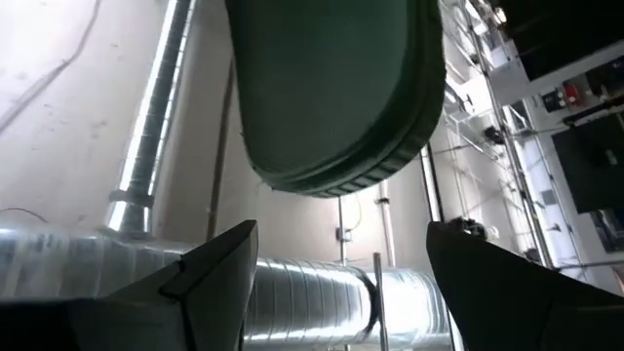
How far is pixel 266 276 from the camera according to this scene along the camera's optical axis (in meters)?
1.708

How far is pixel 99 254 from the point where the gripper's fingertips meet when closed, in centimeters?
149.2

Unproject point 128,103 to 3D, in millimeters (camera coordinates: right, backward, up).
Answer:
(-1190, -2000, 476)

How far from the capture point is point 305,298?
1812 mm

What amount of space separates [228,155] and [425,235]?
2417 mm

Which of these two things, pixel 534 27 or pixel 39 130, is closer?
pixel 39 130

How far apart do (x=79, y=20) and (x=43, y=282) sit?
1.673 m

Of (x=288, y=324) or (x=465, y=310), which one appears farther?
(x=288, y=324)

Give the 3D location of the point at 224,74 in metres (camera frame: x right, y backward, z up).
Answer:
(-0.730, -2.553, 0.842)

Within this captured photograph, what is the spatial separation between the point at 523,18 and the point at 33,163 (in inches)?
216.97

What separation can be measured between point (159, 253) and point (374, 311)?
1.483 metres

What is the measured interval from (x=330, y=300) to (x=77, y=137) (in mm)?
1740

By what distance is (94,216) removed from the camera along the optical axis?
5.531ft

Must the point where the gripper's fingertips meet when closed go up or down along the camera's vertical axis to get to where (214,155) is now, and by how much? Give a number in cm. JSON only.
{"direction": "up", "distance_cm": 18.5}

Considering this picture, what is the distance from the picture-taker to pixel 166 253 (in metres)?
1.466

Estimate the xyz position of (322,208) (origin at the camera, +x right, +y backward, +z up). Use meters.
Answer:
(0.067, -2.838, -0.266)

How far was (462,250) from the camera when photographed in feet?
0.278

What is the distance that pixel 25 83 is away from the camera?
1680 mm

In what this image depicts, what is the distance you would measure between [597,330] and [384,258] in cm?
326.2

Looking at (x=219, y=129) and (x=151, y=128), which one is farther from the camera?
(x=219, y=129)

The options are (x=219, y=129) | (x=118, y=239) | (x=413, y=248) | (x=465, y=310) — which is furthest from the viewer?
(x=413, y=248)

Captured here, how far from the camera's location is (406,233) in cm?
343.4

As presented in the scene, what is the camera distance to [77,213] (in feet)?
5.394

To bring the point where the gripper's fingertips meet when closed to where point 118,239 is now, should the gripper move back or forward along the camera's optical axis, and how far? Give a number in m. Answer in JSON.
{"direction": "forward", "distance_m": 1.262}

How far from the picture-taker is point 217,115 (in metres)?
2.403

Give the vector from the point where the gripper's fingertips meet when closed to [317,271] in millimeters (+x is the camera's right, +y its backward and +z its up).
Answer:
(6, -1890, -570)

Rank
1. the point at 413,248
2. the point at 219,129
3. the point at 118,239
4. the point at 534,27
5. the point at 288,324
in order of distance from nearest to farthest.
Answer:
the point at 118,239, the point at 288,324, the point at 219,129, the point at 413,248, the point at 534,27
